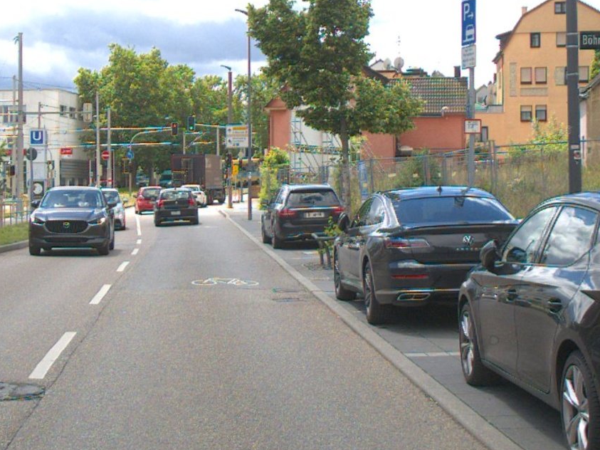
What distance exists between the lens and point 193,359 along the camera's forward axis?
10.2 m

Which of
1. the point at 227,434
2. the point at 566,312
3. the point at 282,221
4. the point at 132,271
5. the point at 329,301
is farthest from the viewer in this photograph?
the point at 282,221

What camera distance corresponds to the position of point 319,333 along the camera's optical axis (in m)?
12.1

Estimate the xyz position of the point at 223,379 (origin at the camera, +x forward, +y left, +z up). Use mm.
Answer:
(9219, 616, -1173)

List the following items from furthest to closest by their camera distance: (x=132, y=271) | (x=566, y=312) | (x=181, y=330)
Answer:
1. (x=132, y=271)
2. (x=181, y=330)
3. (x=566, y=312)

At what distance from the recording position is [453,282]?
11839mm

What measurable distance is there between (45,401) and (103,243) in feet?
57.8

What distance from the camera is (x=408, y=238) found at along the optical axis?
39.5 feet

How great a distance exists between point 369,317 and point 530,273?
5690mm

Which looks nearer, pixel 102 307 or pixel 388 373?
pixel 388 373

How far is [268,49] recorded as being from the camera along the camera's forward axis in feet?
67.5

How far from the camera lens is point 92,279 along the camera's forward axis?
18.5 metres

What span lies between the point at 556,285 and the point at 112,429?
285 centimetres

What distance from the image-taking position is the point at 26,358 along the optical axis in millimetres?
10071

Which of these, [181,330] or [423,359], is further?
[181,330]

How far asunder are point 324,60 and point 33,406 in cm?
1392

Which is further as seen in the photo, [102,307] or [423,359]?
[102,307]

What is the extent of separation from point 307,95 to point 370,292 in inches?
310

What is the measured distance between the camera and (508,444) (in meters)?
7.02

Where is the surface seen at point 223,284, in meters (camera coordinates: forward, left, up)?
(17.89, 1.19, -0.88)

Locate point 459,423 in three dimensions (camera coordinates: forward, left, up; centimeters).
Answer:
(774, -105, -124)

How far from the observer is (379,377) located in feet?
31.2

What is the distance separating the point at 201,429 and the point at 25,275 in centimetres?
1189
